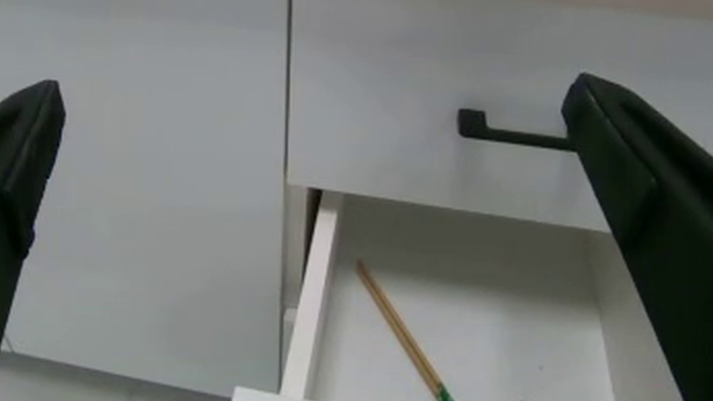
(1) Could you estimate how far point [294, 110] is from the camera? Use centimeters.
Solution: 54.2
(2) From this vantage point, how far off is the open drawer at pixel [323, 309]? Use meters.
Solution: 0.599
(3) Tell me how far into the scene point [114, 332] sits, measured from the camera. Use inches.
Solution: 31.9
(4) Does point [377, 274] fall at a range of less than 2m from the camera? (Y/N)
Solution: Y.
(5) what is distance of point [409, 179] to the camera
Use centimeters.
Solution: 58.4
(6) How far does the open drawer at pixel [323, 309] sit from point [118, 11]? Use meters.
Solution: 0.305
